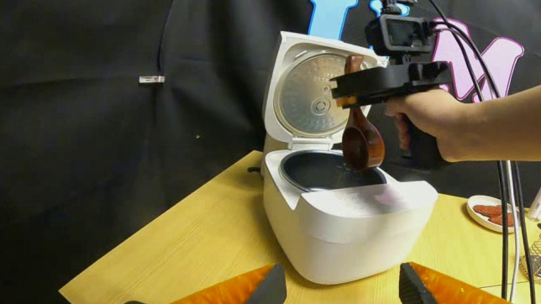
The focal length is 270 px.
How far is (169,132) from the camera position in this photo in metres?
0.99

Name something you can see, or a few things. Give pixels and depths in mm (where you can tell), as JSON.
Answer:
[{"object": "dark inner pot", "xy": [331, 171], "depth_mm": 568}, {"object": "small plate", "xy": [492, 212], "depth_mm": 567}, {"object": "white rice cooker", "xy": [344, 228], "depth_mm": 308}, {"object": "wooden spoon", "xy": [361, 141]}]

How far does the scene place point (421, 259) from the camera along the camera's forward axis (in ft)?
1.39

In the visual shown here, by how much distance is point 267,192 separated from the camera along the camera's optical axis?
0.50 metres

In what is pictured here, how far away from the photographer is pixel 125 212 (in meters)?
0.94

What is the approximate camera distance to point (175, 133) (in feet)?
3.26

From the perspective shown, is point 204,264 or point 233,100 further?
point 233,100

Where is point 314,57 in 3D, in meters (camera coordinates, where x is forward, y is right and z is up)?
(0.460, 0.074, 0.197)

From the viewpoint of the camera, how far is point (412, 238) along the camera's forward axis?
359mm

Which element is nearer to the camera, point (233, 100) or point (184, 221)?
point (184, 221)

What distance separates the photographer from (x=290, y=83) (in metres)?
0.49

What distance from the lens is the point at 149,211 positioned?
40.95 inches

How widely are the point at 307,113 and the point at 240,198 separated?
0.887 ft

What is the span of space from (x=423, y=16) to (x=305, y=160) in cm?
64.6

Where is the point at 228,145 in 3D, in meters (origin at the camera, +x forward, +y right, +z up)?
(0.982, -0.154, 0.025)

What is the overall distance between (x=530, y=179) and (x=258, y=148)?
996 mm

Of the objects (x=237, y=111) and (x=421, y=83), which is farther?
(x=237, y=111)

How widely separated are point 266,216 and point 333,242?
0.26 meters
